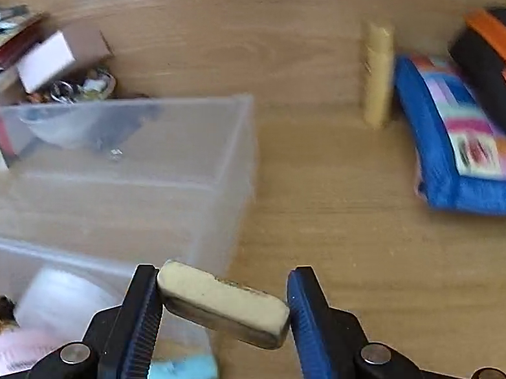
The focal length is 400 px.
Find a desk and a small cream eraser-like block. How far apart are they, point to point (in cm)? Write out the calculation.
Desk: at (356, 217), depth ≈ 28.5 cm
Small cream eraser-like block: at (222, 312), depth ≈ 10.5 cm
Gap in the image plane ≈ 10.1 cm
Depth gap = 28.5 − 10.5 = 18.0 cm
Distance = √(gap in the image plane² + depth gap²) = √(10.1² + 18.0²) = 20.6 cm
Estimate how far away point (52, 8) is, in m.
0.39
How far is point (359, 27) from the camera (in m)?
0.36
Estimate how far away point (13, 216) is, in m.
0.33
